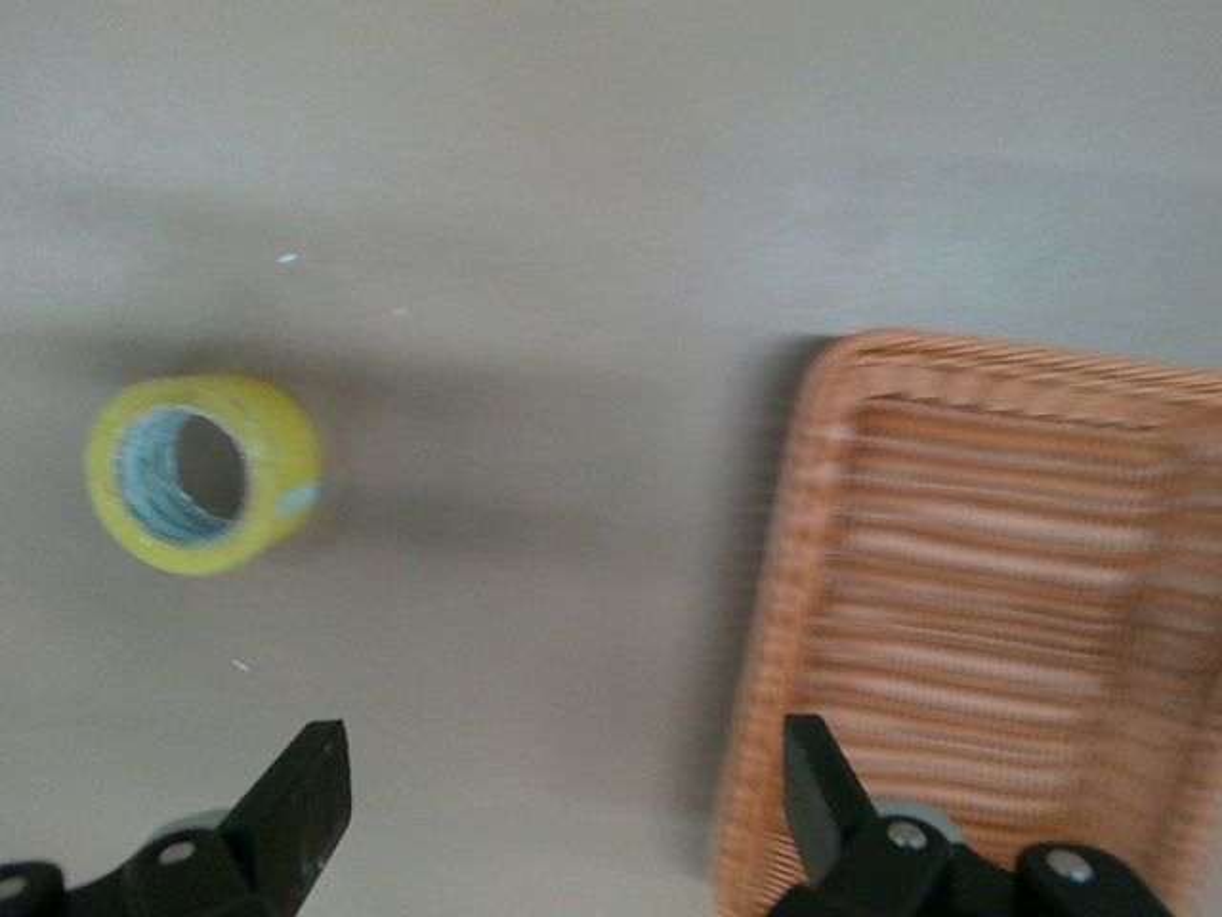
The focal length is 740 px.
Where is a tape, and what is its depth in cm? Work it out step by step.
Pixel: (146, 507)
Edges: (203, 375), (203, 574)
Size in the image = 574 - 375 = 199 px
Real size: about 10.3 cm
Distance = focal length * real size / size in the image = 740 * 10.3 / 199 = 38.3 cm
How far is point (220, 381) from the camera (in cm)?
38.5
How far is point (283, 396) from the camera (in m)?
0.41
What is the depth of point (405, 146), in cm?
38.3
